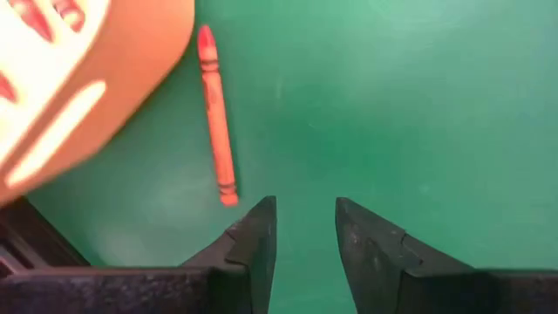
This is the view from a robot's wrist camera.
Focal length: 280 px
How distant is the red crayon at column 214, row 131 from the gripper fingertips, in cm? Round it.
It's 6cm.

